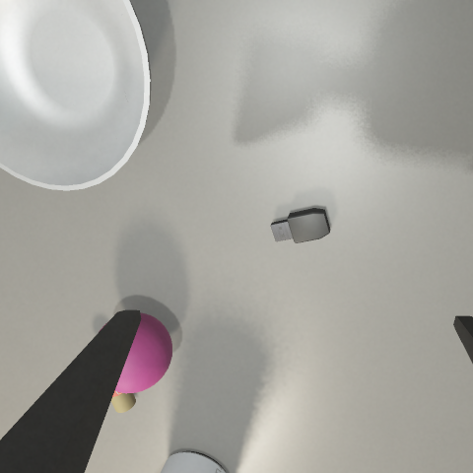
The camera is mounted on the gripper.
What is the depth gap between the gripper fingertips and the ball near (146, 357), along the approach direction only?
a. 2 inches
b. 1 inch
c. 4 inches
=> c
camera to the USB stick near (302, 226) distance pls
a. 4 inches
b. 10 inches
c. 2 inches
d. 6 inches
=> b
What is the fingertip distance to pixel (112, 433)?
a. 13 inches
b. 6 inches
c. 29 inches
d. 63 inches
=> a
